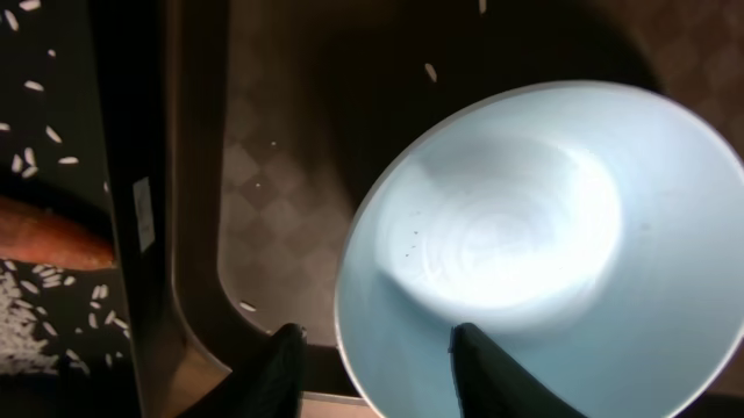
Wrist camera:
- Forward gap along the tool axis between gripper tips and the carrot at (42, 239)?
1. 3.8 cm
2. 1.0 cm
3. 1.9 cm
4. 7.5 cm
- 1
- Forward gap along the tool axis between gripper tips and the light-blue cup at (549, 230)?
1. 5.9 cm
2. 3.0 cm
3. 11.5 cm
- 1
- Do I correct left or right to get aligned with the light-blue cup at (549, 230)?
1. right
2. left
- 1
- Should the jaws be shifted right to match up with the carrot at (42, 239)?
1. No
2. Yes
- 1
